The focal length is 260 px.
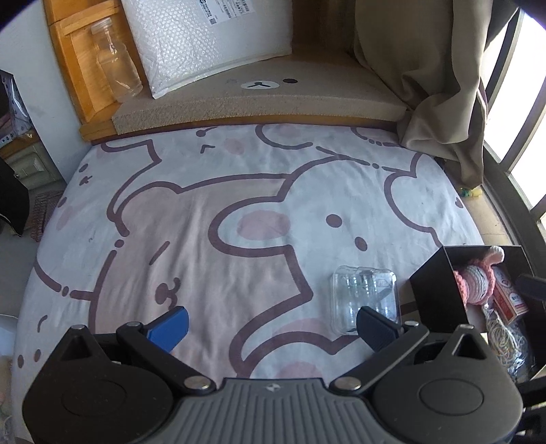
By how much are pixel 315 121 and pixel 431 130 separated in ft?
0.750

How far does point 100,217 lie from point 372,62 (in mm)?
639

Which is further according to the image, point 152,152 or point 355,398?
point 152,152

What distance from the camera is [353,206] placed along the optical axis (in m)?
0.321

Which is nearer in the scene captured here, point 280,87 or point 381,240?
point 381,240

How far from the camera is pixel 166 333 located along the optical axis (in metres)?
0.109

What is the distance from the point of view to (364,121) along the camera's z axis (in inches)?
16.63

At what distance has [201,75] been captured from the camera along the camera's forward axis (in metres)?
0.401

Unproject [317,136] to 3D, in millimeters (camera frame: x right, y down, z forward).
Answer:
(79, -194, 405)

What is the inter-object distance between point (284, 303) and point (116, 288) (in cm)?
18.8

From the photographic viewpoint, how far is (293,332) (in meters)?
0.233

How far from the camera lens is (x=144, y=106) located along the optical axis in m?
0.356

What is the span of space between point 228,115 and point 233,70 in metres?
0.151

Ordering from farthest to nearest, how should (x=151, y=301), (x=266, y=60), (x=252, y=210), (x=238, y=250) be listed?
(x=266, y=60) → (x=252, y=210) → (x=238, y=250) → (x=151, y=301)

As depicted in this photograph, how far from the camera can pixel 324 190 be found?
1.096ft

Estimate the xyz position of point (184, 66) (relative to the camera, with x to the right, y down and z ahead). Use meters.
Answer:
(-0.163, -0.341, 0.365)

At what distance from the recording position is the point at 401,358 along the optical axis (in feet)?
0.228

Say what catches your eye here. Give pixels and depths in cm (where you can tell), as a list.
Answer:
- bed [205, 212]: 30.6 cm
- black box [440, 290]: 21.2 cm
- clear tray [365, 297]
- curtain [444, 85]: 34.4 cm
